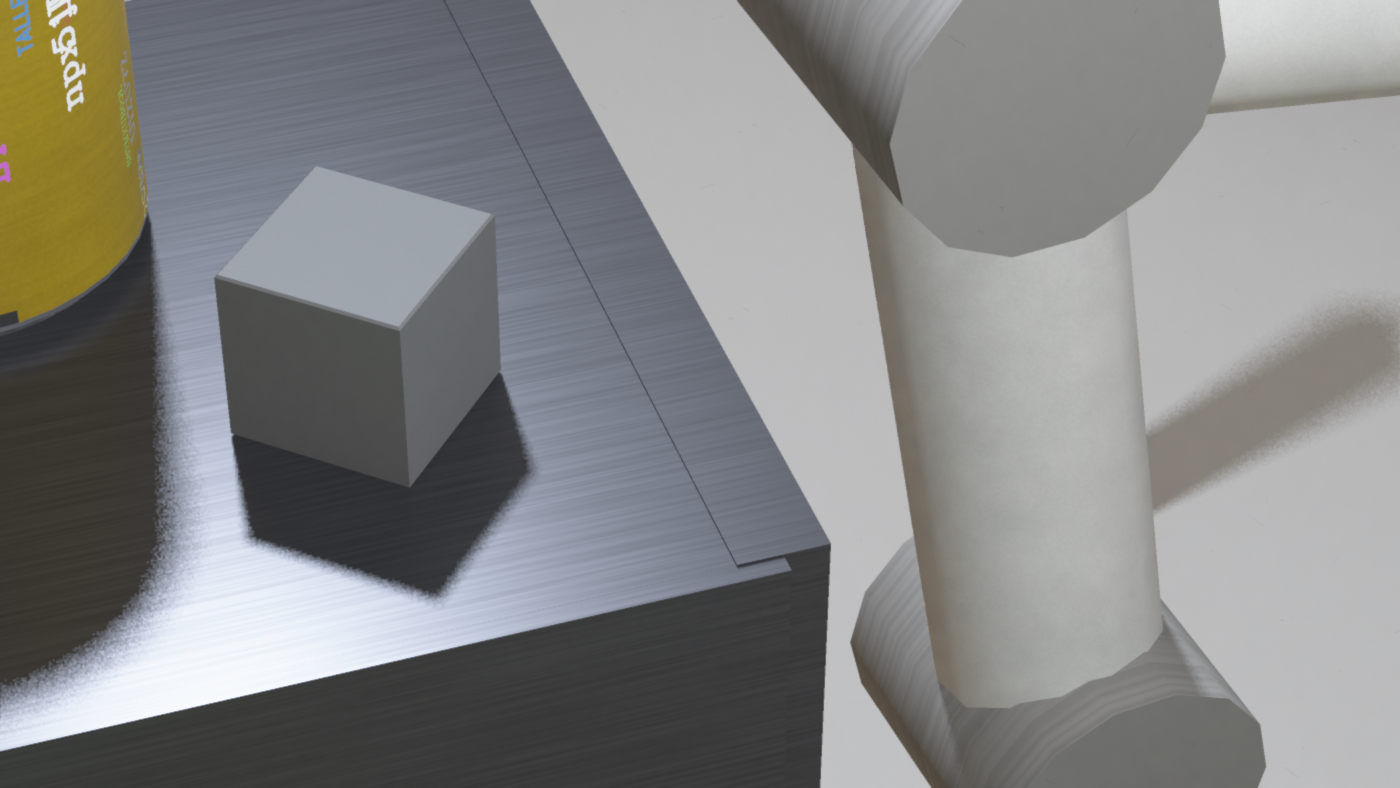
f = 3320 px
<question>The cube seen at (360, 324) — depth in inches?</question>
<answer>21.0 in</answer>
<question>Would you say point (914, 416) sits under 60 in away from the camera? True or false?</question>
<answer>True</answer>
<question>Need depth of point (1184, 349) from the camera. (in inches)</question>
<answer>94.2 in</answer>
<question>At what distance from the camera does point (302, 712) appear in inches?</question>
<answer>20.5 in</answer>
